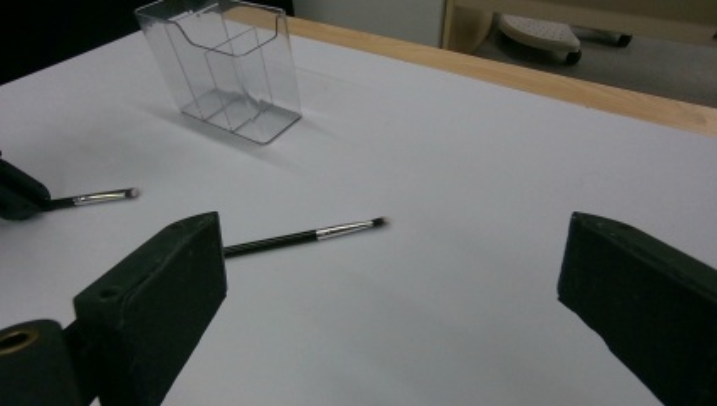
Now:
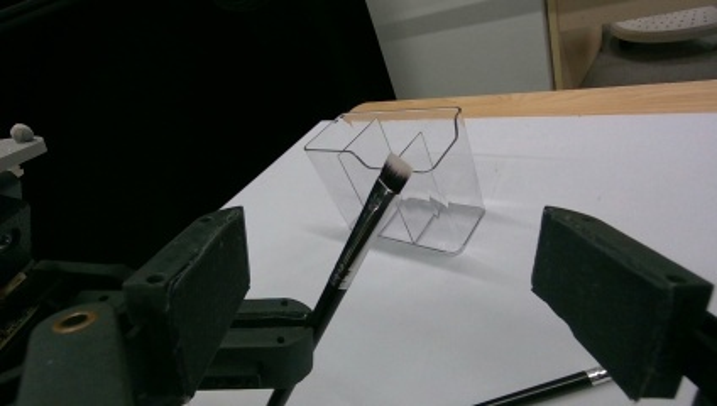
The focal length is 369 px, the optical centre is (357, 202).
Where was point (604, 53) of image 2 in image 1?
[489, 41]
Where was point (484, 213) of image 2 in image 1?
[299, 119]
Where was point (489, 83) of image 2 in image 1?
[386, 36]
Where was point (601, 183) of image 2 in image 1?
[394, 113]
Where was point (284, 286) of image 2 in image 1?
[98, 150]
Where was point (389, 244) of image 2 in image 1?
[212, 129]
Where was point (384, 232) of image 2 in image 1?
[210, 119]
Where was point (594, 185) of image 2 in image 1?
[389, 114]
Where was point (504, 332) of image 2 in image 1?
[276, 203]
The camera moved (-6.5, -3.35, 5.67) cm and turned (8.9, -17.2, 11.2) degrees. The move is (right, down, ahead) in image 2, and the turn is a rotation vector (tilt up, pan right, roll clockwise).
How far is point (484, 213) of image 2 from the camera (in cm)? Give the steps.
In image 1: (299, 119)
Lens distortion: small
Corrected for the turn = (299, 119) rotated by (-8.9, 17.2, -11.2) degrees = (401, 180)
Parallax in x = 401 - 484 = -83 px
Pixels from centre = 401 - 357 = 44 px
Depth = (focal length * move right - pixels from centre * move ahead) / parallax = (369 * (-6.5) - 44 * 5.67) / (-83) = (-2398.5 - 249.48) / (-83) = -2647.98 / (-83) = 31.9 cm
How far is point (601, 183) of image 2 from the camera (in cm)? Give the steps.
In image 1: (394, 113)
Lens distortion: small
Corrected for the turn = (394, 113) rotated by (-8.9, 17.2, -11.2) degrees = (496, 151)
Parallax in x = 496 - 601 = -105 px
Pixels from centre = 496 - 357 = 139 px
Depth = (focal length * move right - pixels from centre * move ahead) / parallax = (369 * (-6.5) - 139 * 5.67) / (-105) = (-2398.5 - 788.13) / (-105) = -3186.63 / (-105) = 30.3 cm
